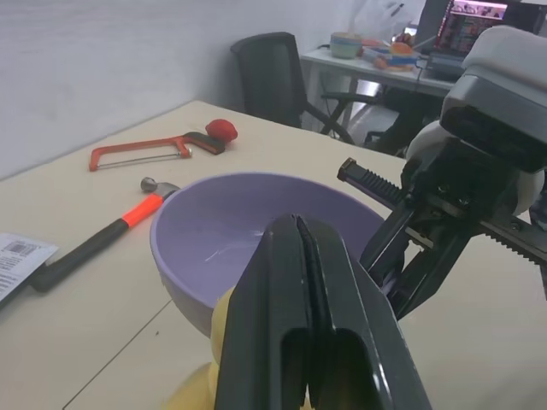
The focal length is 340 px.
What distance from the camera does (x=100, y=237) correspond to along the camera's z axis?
0.417 metres

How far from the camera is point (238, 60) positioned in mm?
930

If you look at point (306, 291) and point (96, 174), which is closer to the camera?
point (306, 291)

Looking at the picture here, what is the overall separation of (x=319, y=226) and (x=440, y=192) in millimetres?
100

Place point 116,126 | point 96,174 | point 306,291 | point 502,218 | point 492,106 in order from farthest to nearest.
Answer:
point 116,126, point 96,174, point 502,218, point 492,106, point 306,291

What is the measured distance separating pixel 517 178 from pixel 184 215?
18.9 centimetres

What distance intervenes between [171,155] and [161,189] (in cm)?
12.9

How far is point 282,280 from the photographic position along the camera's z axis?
0.063 m

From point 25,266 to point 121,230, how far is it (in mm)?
110

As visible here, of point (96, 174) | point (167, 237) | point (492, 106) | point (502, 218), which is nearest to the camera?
point (492, 106)

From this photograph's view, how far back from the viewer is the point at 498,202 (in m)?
0.145

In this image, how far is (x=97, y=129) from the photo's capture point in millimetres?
667

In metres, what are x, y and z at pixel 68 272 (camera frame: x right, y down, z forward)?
(-0.232, 0.076, 0.380)

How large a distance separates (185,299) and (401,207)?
0.114m

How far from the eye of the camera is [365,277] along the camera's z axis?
0.068m

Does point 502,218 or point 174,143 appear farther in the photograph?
point 174,143

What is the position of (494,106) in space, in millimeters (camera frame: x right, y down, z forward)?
(77, -35, 115)

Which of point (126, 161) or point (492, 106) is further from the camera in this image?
point (126, 161)

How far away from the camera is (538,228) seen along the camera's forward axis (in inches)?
5.94

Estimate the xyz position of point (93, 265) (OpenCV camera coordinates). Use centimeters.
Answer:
(-21.2, 7.0, 39.6)

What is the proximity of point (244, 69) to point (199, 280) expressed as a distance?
84.6 centimetres

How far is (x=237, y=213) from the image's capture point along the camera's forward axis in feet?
0.864

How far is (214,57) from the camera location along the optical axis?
2.961 ft
